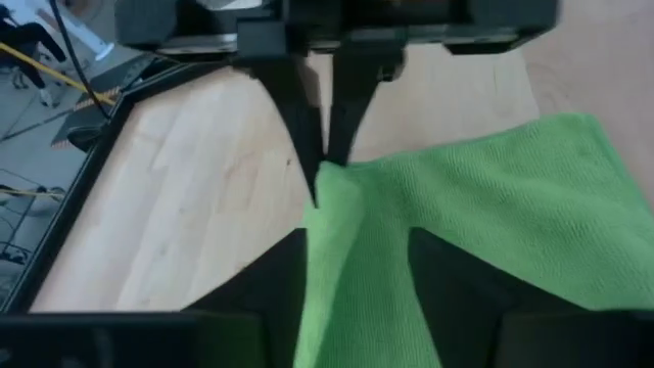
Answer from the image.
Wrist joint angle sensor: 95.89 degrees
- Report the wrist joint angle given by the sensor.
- The wrist joint angle is 95.89 degrees.
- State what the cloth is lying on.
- On a pale wooden table.
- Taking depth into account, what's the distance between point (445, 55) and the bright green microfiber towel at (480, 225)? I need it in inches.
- 6.2 inches
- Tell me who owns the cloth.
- I can't tell who owns the cloth from a photo.
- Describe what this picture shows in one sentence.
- A black robot gripper pinches a green cloth on a pale wooden table, with the dark jaws of the camera's own gripper in the foreground.
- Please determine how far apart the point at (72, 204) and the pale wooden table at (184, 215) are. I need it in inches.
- 8.9 inches
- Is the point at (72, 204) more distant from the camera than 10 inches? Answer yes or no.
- yes
